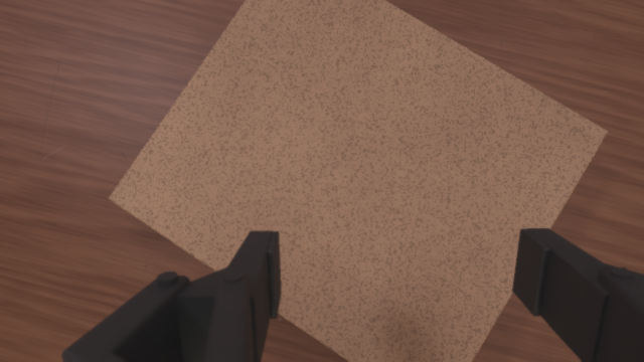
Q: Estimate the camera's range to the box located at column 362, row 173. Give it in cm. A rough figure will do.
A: 21 centimetres.
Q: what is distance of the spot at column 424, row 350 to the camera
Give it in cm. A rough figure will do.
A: 20 centimetres.
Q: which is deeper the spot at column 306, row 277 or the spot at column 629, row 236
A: The spot at column 629, row 236.
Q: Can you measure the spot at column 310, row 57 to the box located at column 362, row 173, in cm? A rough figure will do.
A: 7 centimetres.
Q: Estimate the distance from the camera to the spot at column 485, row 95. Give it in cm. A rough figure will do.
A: 21 centimetres.
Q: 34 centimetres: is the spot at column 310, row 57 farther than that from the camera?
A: No.
